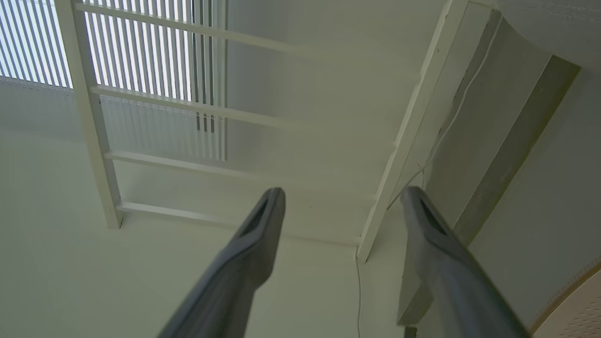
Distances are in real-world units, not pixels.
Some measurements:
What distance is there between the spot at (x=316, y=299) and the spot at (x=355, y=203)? My estimate is 357 mm.
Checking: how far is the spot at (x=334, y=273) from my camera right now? That's 1021 mm.
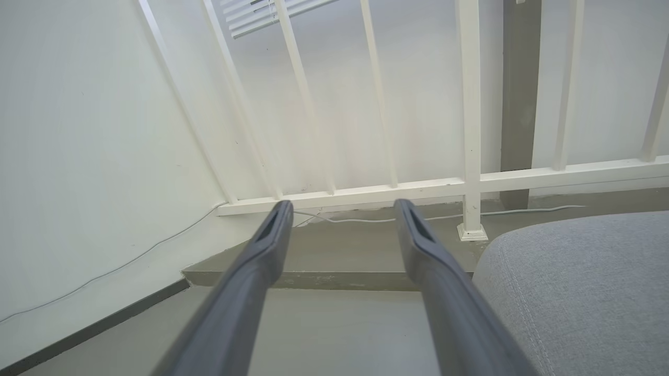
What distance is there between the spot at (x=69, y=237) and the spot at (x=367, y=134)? My estimate is 1004 mm.
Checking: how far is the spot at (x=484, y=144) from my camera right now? That's 841 mm.
